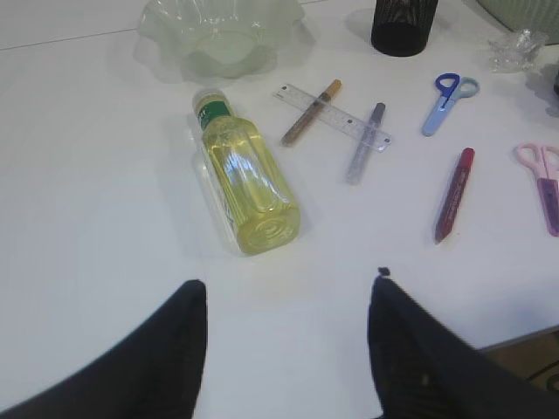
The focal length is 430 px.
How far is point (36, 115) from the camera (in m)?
0.537
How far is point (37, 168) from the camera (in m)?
0.481
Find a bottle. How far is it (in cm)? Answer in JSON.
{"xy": [260, 207], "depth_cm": 36.9}
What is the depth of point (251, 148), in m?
0.413
